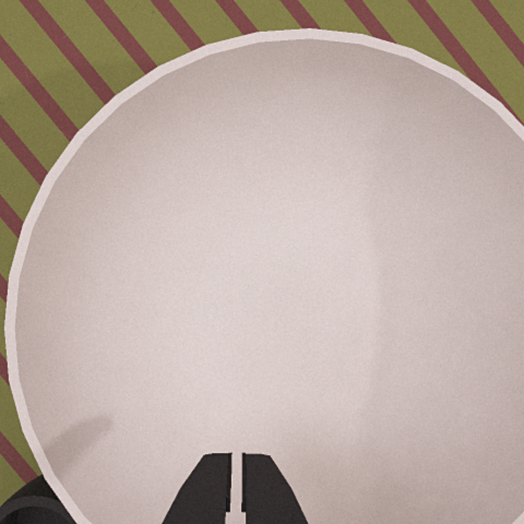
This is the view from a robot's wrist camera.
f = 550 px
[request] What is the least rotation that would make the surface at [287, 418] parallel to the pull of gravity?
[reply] ~81 degrees.
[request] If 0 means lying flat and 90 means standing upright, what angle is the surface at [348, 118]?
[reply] ~53 degrees.
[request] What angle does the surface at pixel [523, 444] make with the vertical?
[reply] ~23 degrees.
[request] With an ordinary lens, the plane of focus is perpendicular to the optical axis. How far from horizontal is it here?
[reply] ~3 degrees.
